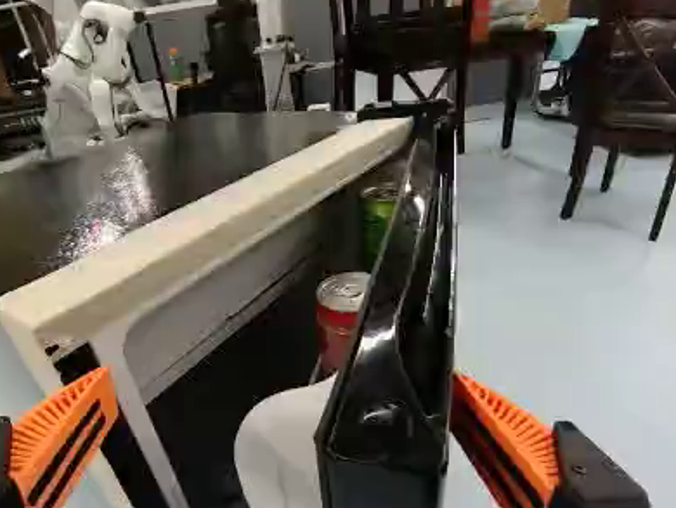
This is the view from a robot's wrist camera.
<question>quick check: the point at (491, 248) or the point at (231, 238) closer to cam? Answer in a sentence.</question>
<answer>Between the point at (491, 248) and the point at (231, 238), the one more in the foreground is the point at (231, 238).</answer>
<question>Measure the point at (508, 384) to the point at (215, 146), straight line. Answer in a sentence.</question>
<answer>distance from the point at (508, 384) to the point at (215, 146) is roughly 1051 millimeters</answer>
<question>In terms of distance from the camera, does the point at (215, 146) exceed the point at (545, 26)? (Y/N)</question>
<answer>N</answer>
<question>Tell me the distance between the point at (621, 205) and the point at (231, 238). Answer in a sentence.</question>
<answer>Measured point to point, the point at (621, 205) and the point at (231, 238) are 2403 millimeters apart.</answer>
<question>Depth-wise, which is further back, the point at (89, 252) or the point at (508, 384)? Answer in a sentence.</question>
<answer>For the point at (89, 252) versus the point at (508, 384), the deeper object is the point at (508, 384).</answer>
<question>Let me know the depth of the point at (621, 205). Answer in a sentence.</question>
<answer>The z-distance from the camera to the point at (621, 205) is 2197 millimeters.</answer>
